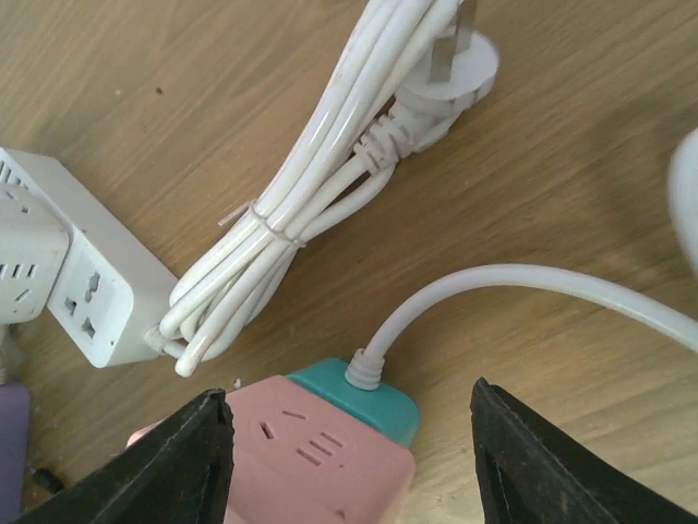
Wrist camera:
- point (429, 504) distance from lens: 6 inches
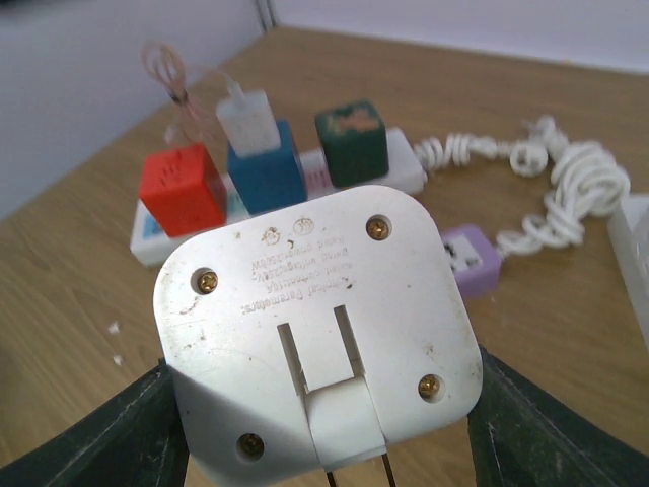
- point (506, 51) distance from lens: 22 inches
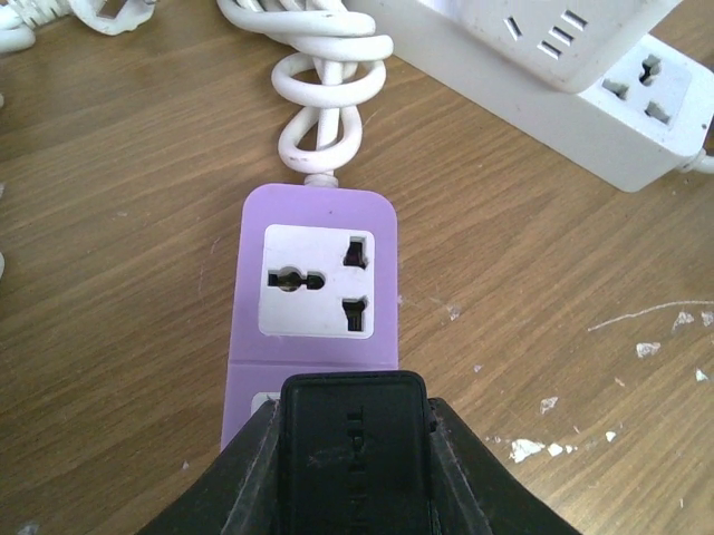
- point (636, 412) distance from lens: 7 inches
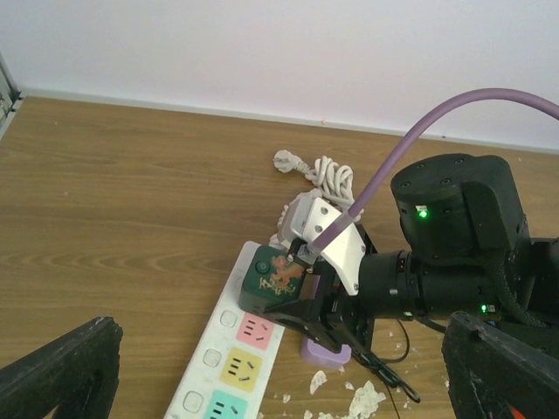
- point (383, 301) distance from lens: 11 inches
